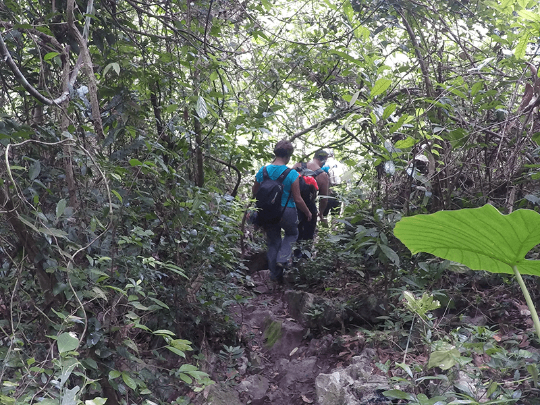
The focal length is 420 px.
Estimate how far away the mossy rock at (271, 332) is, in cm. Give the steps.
Opposite edges: (279, 320), (265, 346)
Actual size ≈ 26.7 cm
Size in the image = √((279 - 265)² + (346 - 320)²) = 30 px
Distance = focal length · actual size / size in the image = 420 · 26.7 / 30 = 373.8 cm
